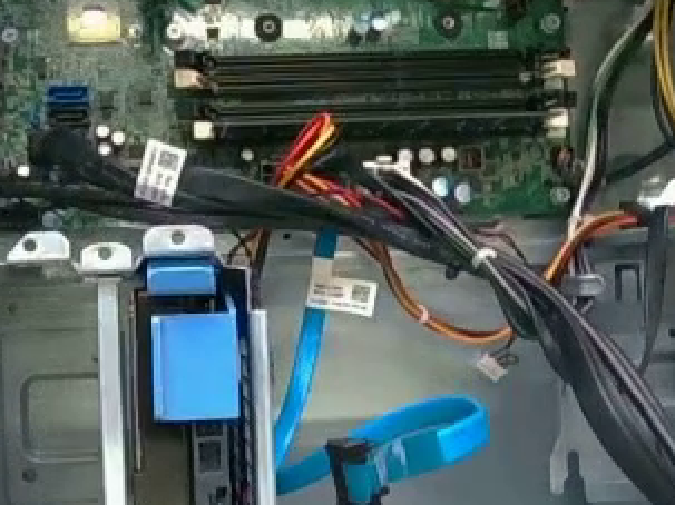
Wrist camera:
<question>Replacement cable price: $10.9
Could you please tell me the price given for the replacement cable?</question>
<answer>It is $10.9.</answer>
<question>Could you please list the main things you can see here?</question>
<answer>I can see a green circuit board with long black slots, bundles of dark and coloured cables, a flat blue cable, white labels, and a blue part in a metal bracket.</answer>
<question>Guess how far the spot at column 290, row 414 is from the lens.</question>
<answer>30.8 centimetres</answer>
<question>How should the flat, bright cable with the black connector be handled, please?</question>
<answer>Hold it gently by its connector rather than pulling on the cable, and avoid creasing it sharply.</answer>
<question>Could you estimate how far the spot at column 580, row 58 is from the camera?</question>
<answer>39.7 centimetres</answer>
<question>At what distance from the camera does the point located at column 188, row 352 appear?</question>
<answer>21.3 centimetres</answer>
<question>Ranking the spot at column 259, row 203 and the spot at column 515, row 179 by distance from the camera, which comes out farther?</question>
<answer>the spot at column 515, row 179</answer>
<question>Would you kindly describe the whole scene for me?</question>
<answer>This looks like the inside of an open computer case, with a circuit board across the top and a grey metal panel below. A thick bundle of dark cables runs across the middle and down towards the lower right. Metal brackets stand at the lower left, and some orange and red wires are mixed in among the cables.</answer>
